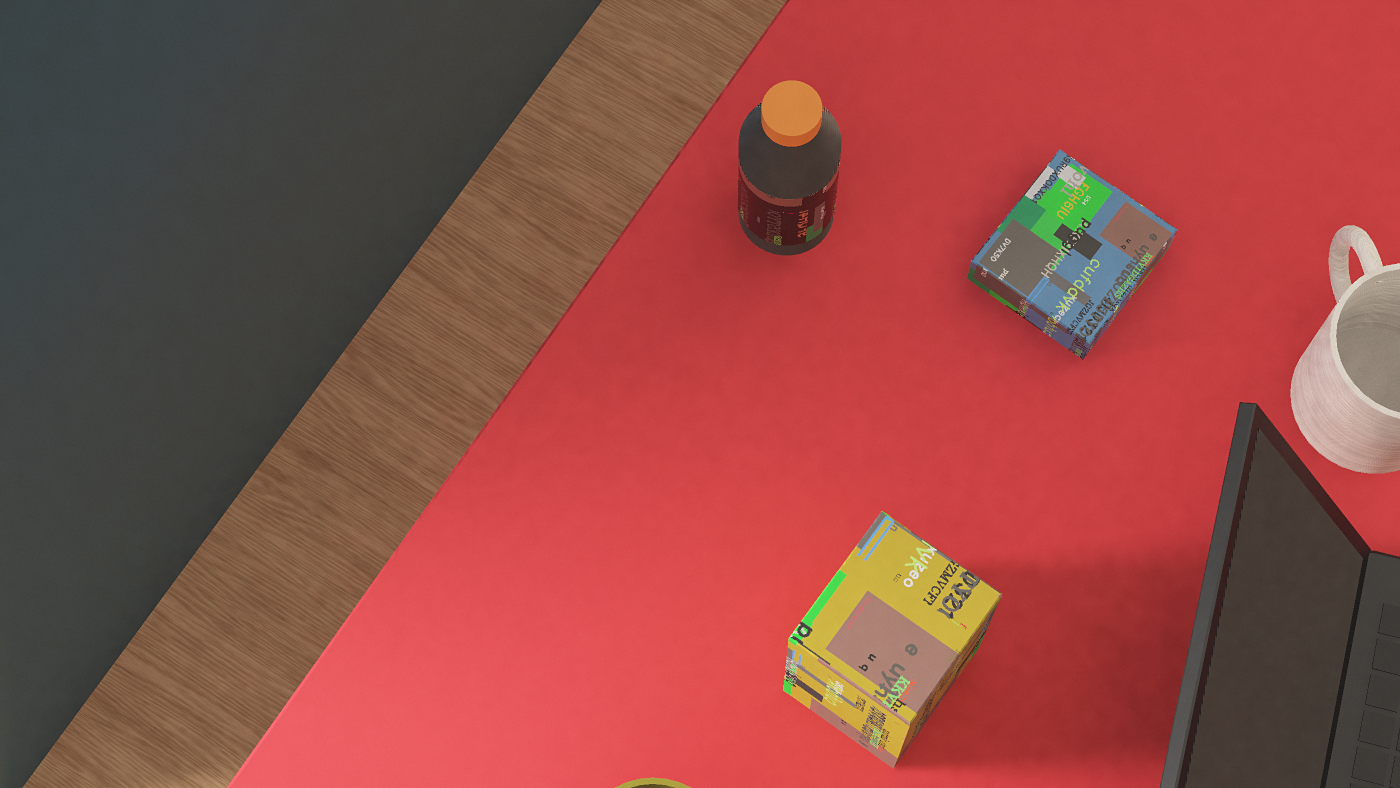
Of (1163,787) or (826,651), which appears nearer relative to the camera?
(1163,787)

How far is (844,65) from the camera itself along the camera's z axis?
1.37m

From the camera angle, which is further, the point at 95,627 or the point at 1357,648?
the point at 95,627

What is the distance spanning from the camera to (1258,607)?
3.720 ft

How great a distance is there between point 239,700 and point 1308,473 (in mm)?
1121

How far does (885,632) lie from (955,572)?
4.4 cm

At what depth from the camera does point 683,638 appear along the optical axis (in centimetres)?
127.1

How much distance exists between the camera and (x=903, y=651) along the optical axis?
1.14 m

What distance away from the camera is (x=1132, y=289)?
4.276ft

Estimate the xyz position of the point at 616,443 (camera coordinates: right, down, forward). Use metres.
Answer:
(-0.044, 0.026, 1.304)

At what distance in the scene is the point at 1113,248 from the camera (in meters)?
1.31

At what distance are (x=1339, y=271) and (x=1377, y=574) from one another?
160 millimetres

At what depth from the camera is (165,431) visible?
6.172 feet

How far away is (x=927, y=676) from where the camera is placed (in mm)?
1139

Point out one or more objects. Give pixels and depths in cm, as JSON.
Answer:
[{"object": "bottle", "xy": [788, 170], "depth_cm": 124.0}]

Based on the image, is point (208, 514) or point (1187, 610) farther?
point (208, 514)

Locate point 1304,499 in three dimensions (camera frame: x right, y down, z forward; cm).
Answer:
(28.8, 5.0, 117.8)

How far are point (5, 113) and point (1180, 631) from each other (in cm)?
71.2
